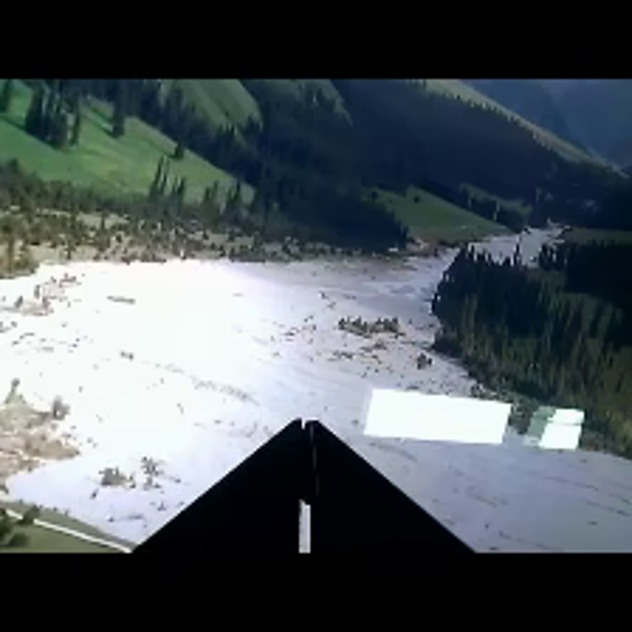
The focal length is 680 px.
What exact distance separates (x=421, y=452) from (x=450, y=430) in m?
0.028

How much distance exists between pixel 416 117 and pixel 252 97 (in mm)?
116

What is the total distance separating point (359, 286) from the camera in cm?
45.2

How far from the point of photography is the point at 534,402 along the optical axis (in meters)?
0.520

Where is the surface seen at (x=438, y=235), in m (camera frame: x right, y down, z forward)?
(0.099, -0.063, 0.471)

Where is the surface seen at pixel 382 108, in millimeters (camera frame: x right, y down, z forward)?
(56, -141, 439)

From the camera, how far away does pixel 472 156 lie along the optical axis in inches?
18.62

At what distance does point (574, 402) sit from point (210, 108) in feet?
1.169

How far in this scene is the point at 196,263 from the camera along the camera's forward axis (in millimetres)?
405

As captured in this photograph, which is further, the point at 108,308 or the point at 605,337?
the point at 605,337

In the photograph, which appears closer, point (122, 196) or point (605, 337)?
point (122, 196)

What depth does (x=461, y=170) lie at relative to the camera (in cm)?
47.1

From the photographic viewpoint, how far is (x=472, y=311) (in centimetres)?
49.0

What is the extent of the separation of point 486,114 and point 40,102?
293 millimetres

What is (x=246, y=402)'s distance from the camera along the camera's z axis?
42.9cm

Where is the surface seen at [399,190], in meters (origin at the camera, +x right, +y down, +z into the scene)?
(0.069, -0.091, 0.454)

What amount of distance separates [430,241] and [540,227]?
0.317 ft

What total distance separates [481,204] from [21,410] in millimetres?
331

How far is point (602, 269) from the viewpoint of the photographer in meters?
0.532

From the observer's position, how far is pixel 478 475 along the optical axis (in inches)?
19.80
